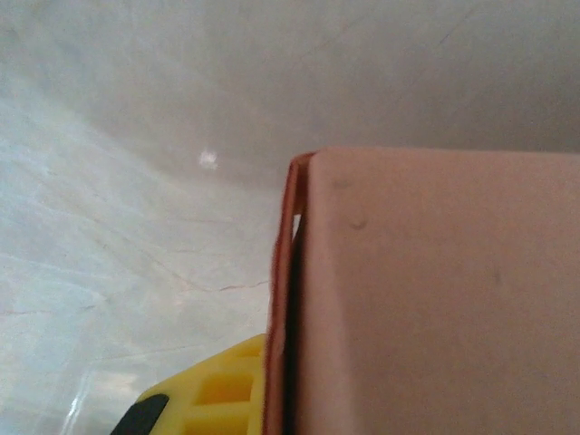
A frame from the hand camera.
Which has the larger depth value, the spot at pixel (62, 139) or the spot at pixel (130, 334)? spot at pixel (130, 334)
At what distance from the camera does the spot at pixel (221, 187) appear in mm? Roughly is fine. 120
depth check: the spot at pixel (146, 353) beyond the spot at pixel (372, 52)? yes
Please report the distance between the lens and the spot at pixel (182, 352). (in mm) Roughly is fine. 202
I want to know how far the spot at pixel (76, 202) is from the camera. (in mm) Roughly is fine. 125
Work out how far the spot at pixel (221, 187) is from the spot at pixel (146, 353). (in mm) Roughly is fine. 134
